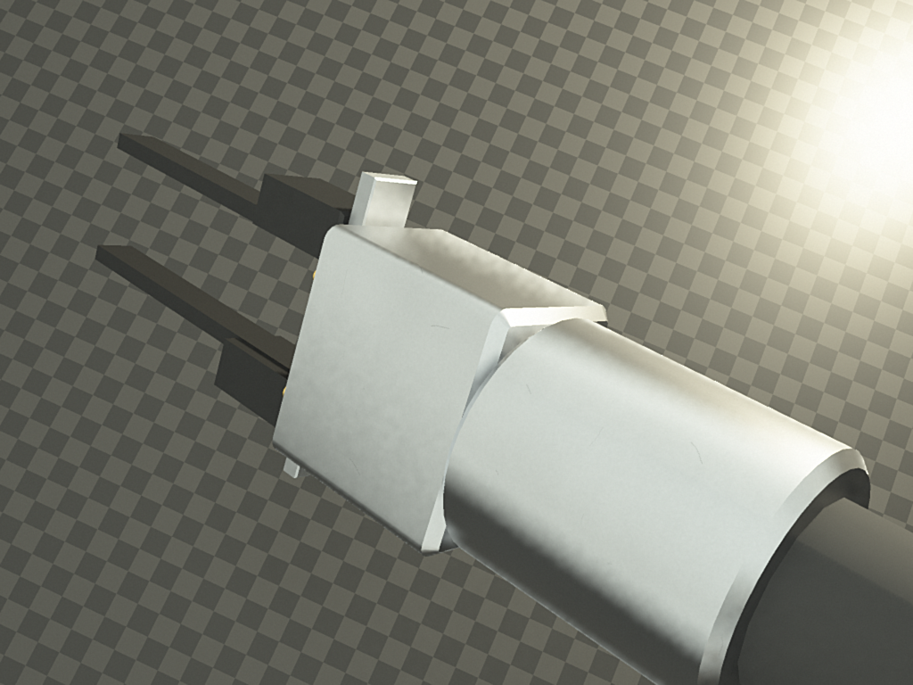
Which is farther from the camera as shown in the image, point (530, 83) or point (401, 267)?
point (530, 83)

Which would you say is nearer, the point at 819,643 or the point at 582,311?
the point at 819,643

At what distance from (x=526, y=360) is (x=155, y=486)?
1.230ft

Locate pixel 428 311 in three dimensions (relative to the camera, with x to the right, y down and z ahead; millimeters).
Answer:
(-7, -7, 264)

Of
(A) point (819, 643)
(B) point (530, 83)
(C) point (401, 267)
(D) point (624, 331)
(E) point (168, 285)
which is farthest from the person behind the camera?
(B) point (530, 83)

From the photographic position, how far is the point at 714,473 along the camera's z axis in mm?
220

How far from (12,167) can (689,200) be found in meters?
0.379

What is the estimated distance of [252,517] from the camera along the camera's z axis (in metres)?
0.571

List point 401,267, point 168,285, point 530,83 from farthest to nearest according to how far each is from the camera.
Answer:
point 530,83 → point 168,285 → point 401,267

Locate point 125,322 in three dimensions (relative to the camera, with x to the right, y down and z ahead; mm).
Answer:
(-178, -11, 601)

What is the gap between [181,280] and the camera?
371mm

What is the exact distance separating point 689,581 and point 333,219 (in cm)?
14.2

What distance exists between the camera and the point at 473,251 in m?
0.303

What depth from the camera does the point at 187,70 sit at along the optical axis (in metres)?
0.643

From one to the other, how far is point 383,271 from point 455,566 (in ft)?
1.052

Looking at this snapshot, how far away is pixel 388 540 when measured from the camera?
1.865ft

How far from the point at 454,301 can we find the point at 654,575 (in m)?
0.079

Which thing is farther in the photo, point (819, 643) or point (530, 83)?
point (530, 83)

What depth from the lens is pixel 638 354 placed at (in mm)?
252

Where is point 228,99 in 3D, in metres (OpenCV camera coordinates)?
(-0.130, -0.139, 0.638)

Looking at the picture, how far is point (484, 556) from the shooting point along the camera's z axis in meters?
0.256

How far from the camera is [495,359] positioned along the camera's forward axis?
0.255m

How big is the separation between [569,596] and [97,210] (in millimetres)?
461
